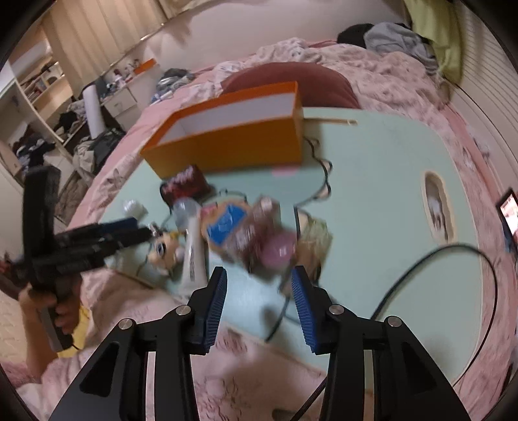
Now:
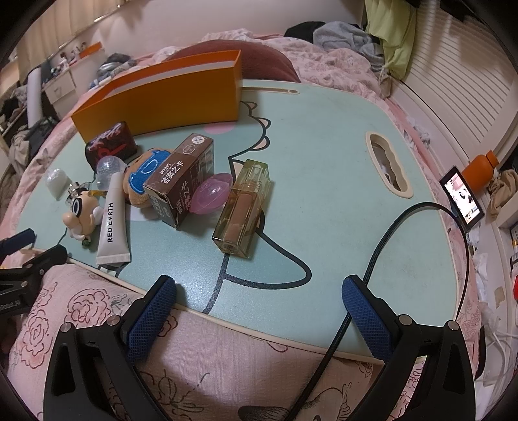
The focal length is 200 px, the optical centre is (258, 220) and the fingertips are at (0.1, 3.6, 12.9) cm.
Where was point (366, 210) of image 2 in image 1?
[408, 263]
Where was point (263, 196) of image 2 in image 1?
[321, 251]
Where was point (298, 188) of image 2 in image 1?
[352, 242]
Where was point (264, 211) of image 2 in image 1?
[321, 263]
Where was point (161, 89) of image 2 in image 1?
[227, 136]
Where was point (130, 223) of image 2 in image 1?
[209, 262]
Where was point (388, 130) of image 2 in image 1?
[444, 166]
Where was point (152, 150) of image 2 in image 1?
[226, 201]
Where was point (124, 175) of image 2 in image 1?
[201, 221]
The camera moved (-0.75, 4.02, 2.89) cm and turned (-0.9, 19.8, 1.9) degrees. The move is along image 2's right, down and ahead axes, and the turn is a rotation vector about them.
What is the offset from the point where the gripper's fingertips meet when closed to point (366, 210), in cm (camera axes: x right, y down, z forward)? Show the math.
In image 1: (408, 263)
Lens distortion: too large to triangulate
Depth by eye ≈ 14.2 cm
Right of the camera ≈ 8.5 cm
Down from the camera ≈ -0.8 cm
Offset = (right, down, depth) − fingertips = (8.5, -0.8, 14.2) − (0.1, 3.6, 12.9) = (8.4, -4.4, 1.3) cm
Between the fingers? no
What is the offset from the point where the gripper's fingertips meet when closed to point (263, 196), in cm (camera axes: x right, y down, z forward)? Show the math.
In image 1: (321, 251)
Lens distortion: small
Without the rotation = (321, 251) rotated by (0.9, -19.8, -1.9) degrees = (251, 246)
Disparity in y = 246 − 196 = 50 px
Pixels from centre = 246 − 220 = 26 px
Depth = (focal length × move down − pixels from centre × move ahead) ÷ disparity = (200 × 4.02 − 26 × 2.89) ÷ 50 = (804 − 75.14) ÷ 50 = 728.86 ÷ 50 = 14.6 cm
Right of the camera = (x − centre x) × depth ÷ focal length = (263 − 258) × 14.6 ÷ 200 = 0.4 cm
Down from the camera = (y − centre y) × depth ÷ focal length = (196 − 220) × 14.6 ÷ 200 = -1.8 cm
Offset = (right, down, depth) − fingertips = (0.4, -1.8, 14.6) − (0.1, 3.6, 12.9) = (0.3, -5.4, 1.7) cm
Between the fingers? no
